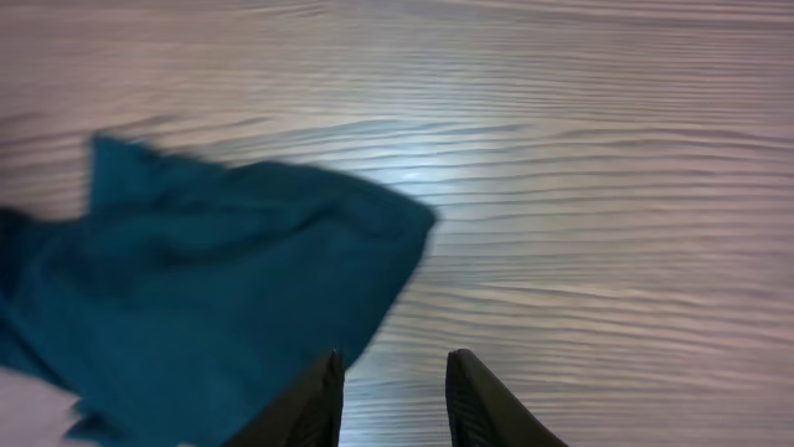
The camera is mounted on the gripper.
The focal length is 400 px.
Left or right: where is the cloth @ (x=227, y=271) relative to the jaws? Going by the photo, left.
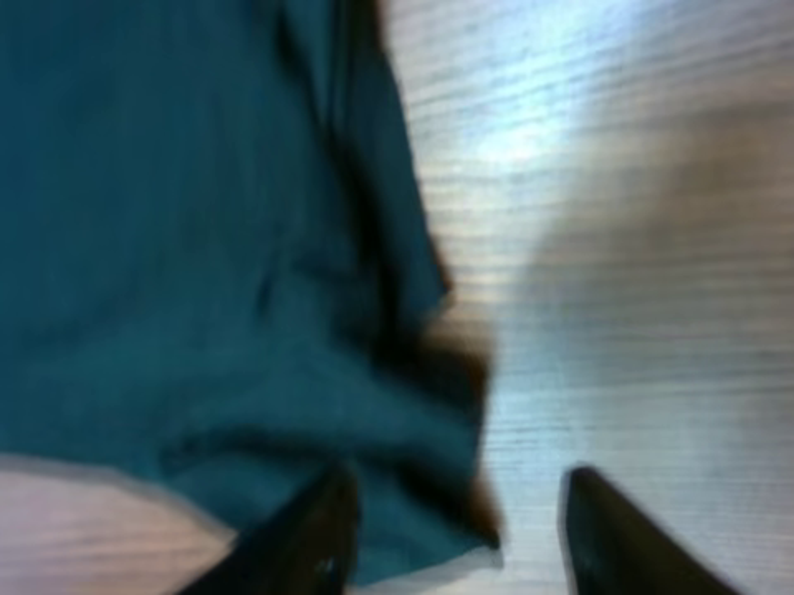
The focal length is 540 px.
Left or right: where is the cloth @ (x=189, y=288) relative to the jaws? Going by the photo, left.
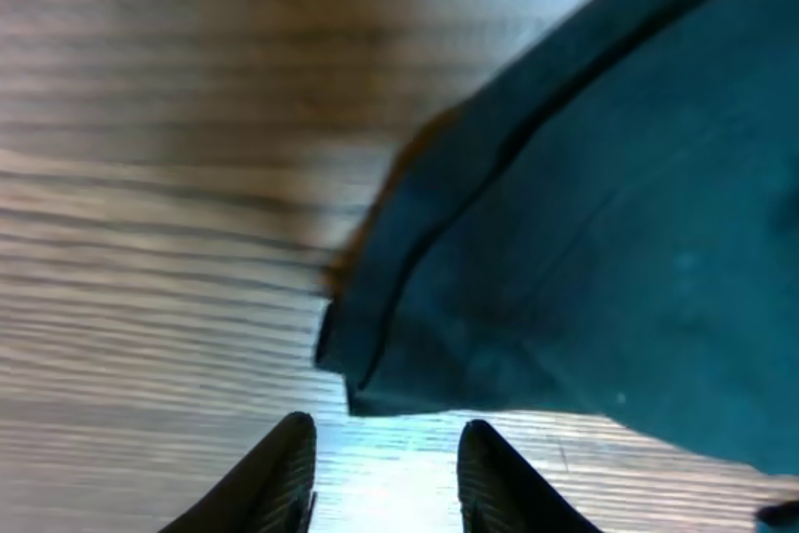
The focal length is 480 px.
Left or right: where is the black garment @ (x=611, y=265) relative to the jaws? Going by the photo, right.
